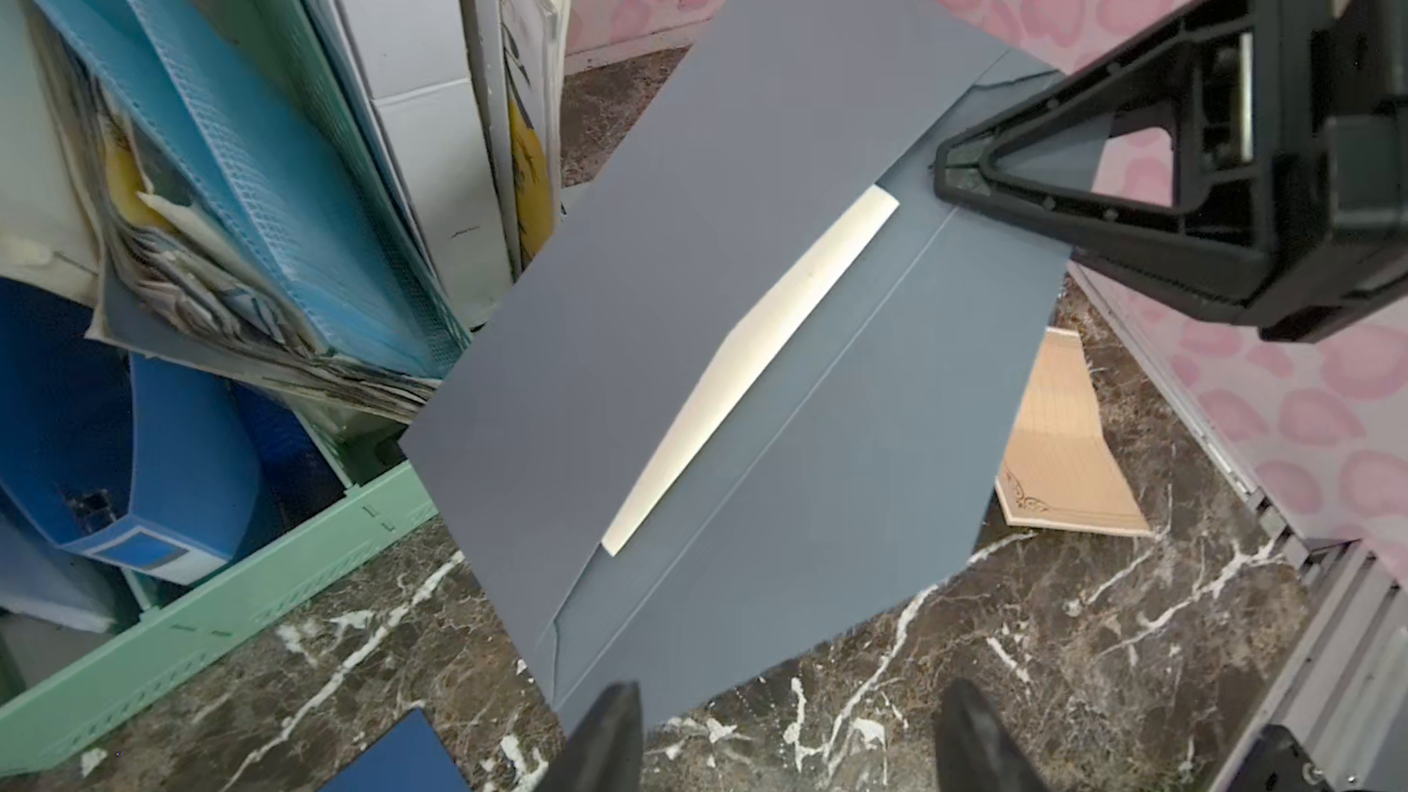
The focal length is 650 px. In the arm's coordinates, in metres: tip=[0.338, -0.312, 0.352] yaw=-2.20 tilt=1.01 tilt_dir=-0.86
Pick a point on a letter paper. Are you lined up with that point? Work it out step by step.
Letter paper: at (758, 361)
Spot straight below the gripper: (594, 724)
Gap right in the image ≈ 0.009 m
Gap up in the image ≈ 0.082 m
Image right, in the arm's axes = (cos(yaw), sin(yaw)) = (cos(-2.20), sin(-2.20)) = (-0.589, -0.808)
Image up, in the arm's axes = (-sin(yaw), cos(yaw)) = (0.808, -0.589)
Move = gap right × image right + gap up × image up = 0.009 × (-0.589, -0.808) + 0.082 × (0.808, -0.589) = (0.061, -0.056) m
Goal = tip + move = (0.338, -0.312) + (0.061, -0.056) = (0.399, -0.368) m
Length of the move = √(0.061² + (-0.056)²) = 0.083 m
Lined up (within 0.02 m)? 0.083 ≥ 0.02, so no
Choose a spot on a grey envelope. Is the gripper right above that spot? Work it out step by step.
Grey envelope: at (636, 249)
Spot straight below the gripper: (594, 724)
Gap right in the image ≈ -0.027 m (as if seen from straight overhead; perspective puts the point's pixel right of the landing spot)
Gap up in the image ≈ 0.122 m
Image right, in the arm's axes = (cos(yaw), sin(yaw)) = (cos(-2.20), sin(-2.20)) = (-0.589, -0.808)
Image up, in the arm's axes = (-sin(yaw), cos(yaw)) = (0.808, -0.589)
Move = gap right × image right + gap up × image up = -0.027 × (-0.589, -0.808) + 0.122 × (0.808, -0.589) = (0.114, -0.050) m
Goal = tip + move = (0.338, -0.312) + (0.114, -0.050) = (0.452, -0.362) m
Length of the move = √(0.114² + (-0.050)²) = 0.124 m
Lined up (within 0.02 m)? 0.124 ≥ 0.02, so no
